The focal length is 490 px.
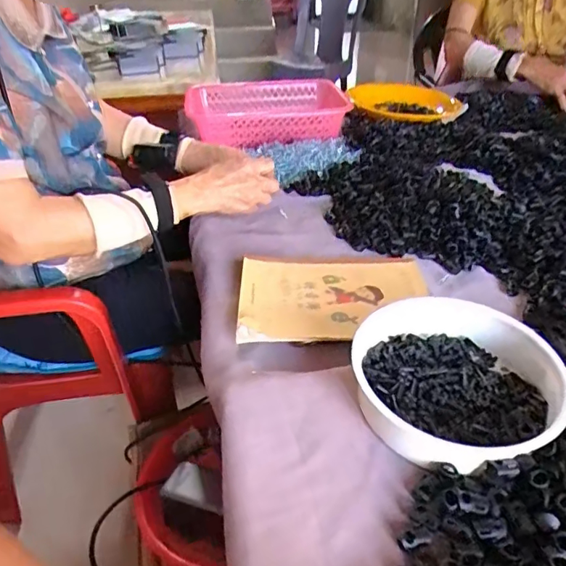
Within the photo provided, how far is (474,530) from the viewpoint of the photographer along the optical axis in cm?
30.9

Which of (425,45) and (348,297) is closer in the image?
(348,297)

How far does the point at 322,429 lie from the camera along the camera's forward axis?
0.386m

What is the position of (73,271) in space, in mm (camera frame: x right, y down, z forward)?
(-284, -16, 660)

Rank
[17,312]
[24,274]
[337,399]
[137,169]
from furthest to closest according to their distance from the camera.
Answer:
1. [137,169]
2. [24,274]
3. [17,312]
4. [337,399]

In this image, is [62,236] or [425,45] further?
[425,45]

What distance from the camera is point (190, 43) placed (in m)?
1.515

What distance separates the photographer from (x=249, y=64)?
2527 millimetres

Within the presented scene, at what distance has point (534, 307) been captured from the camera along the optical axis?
516 millimetres

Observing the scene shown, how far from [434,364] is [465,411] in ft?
0.177

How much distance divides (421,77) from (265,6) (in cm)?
157.4

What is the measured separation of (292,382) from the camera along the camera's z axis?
1.395 ft

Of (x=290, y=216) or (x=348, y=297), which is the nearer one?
(x=348, y=297)

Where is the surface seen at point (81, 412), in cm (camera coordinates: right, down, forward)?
(-45.9, 29.5, 110.7)

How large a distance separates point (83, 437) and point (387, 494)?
0.986 metres

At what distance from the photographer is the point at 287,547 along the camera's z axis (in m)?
0.314

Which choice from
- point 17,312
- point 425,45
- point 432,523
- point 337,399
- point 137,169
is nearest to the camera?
point 432,523

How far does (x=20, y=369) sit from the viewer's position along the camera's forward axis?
723mm

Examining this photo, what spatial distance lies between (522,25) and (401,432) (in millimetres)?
1178

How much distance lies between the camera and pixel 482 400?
0.388 metres

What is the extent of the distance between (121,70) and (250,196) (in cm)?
87.4

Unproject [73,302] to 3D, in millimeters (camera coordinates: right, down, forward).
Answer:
(-252, 24, 586)

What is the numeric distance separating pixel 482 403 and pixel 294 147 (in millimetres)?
563
